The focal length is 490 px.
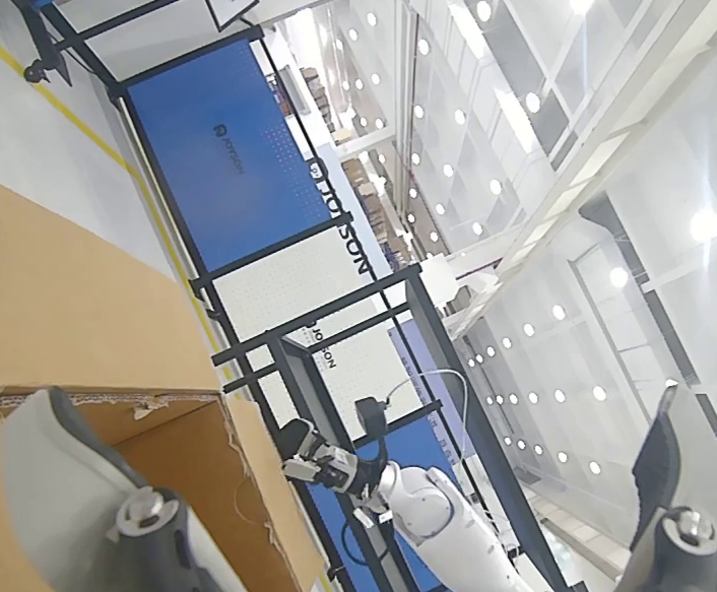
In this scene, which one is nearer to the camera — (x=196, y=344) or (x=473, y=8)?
(x=196, y=344)

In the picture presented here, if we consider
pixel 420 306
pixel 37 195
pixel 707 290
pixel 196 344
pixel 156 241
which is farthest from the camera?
pixel 707 290

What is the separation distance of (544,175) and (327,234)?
10.868 feet

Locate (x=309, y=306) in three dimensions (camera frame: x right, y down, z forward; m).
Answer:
(-0.327, 0.073, 3.385)

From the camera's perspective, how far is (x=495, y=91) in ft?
17.976

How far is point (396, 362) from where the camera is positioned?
3267mm

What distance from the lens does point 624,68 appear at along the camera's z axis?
441.4 cm

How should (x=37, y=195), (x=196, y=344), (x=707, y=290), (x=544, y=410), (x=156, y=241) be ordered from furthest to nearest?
1. (x=544, y=410)
2. (x=707, y=290)
3. (x=156, y=241)
4. (x=37, y=195)
5. (x=196, y=344)

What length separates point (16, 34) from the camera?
2634mm

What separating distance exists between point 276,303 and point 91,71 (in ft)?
6.154

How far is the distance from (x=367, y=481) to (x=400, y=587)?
560mm

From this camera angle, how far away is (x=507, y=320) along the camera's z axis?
668.2cm

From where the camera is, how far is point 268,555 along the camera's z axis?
0.474m

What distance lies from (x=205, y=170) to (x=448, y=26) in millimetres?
3265

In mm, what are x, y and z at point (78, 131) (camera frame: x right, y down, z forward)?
(-1458, -853, 2856)

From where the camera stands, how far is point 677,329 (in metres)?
5.009

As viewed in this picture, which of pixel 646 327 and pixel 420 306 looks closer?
pixel 420 306

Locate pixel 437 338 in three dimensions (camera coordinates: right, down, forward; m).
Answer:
(0.170, 0.092, 1.052)

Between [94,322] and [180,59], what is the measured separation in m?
3.988

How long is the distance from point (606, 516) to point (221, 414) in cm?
683.0

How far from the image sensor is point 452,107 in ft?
19.642

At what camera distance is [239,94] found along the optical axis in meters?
3.701

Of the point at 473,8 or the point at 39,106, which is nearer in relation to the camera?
the point at 39,106
